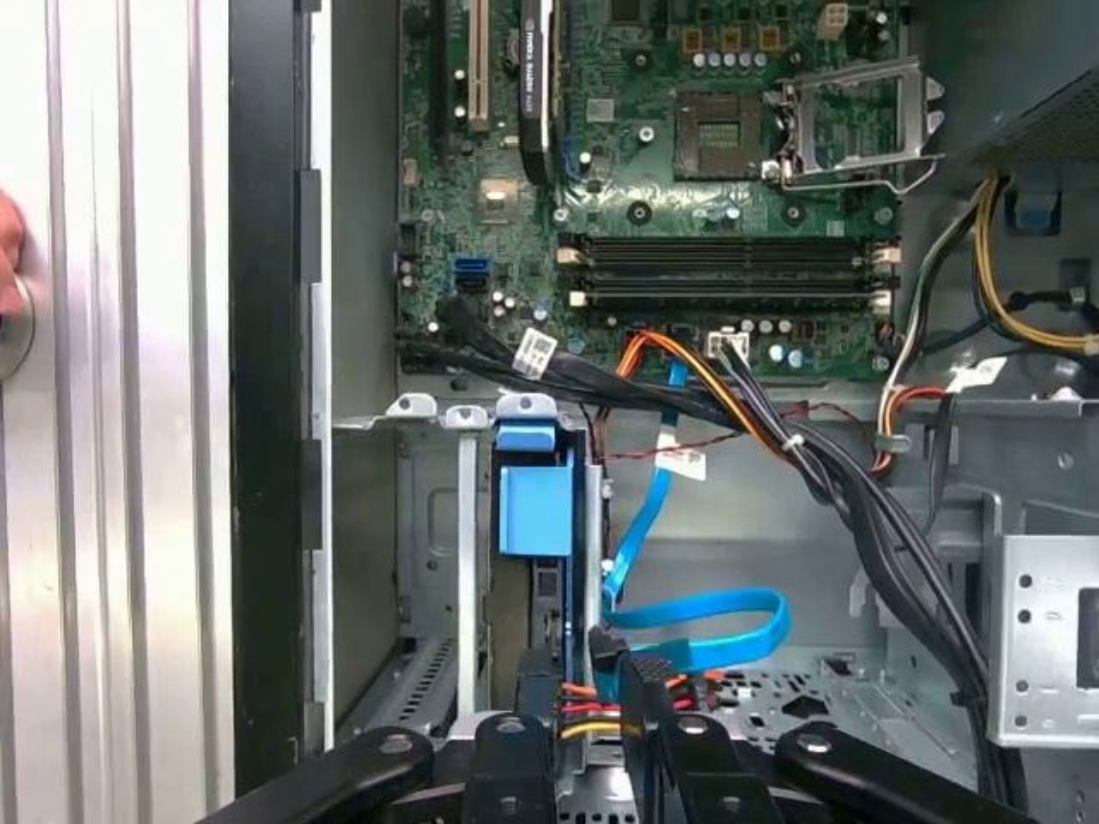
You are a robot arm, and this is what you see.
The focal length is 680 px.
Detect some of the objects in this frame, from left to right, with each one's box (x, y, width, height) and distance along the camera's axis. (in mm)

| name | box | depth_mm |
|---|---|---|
| silver ribbed metal panel | [0, 0, 234, 824] | 377 |
| green motherboard | [397, 0, 508, 383] | 336 |
| black cable bundle | [400, 299, 627, 511] | 246 |
| blue plastic drive bracket | [496, 421, 60, 32] | 196 |
| blue plastic drive bracket | [498, 451, 77, 107] | 201 |
| blue flat cable | [603, 360, 187, 313] | 175 |
| metal CPU socket bracket | [780, 57, 164, 137] | 326 |
| yellow wire | [975, 180, 124, 172] | 308 |

